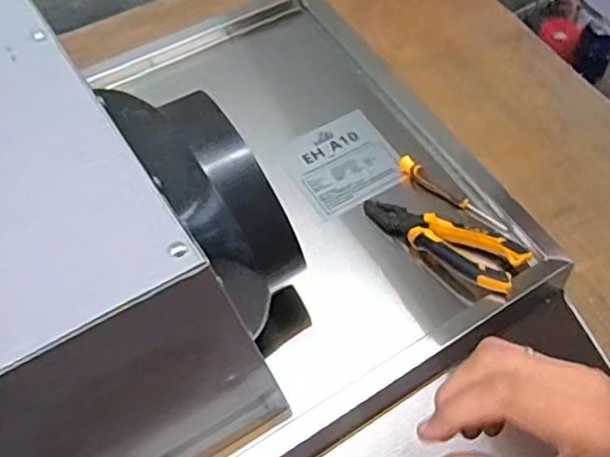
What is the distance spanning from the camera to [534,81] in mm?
1040

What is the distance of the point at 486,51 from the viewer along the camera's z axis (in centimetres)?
111.5

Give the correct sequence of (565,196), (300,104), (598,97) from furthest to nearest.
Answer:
(598,97) → (565,196) → (300,104)

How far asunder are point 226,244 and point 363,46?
1.328ft

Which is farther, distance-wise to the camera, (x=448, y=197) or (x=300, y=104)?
(x=300, y=104)

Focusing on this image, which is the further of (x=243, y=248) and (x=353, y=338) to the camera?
(x=353, y=338)

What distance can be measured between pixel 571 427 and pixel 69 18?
120.1 centimetres

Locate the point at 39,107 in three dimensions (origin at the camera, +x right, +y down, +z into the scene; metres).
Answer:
(-0.145, -0.064, 0.403)

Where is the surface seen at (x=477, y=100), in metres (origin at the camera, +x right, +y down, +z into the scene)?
(0.300, -0.219, 1.041)

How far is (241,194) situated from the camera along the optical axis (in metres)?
0.42

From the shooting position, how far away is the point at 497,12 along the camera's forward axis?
1165 millimetres

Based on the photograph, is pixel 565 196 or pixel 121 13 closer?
pixel 565 196

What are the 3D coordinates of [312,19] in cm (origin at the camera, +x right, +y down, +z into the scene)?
(1.8, -23.8, 76.5)

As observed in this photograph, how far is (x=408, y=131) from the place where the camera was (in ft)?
2.12

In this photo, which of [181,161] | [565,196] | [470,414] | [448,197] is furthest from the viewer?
[565,196]

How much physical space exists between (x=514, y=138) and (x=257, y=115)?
0.47 meters

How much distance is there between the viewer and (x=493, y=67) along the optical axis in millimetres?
1089

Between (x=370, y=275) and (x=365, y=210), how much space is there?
6.6 cm

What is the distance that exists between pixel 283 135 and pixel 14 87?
30.8 centimetres

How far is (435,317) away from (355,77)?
0.29 m

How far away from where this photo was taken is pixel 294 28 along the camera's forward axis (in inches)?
30.11

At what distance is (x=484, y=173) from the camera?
57.7 cm

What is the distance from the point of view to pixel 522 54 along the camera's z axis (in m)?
1.09
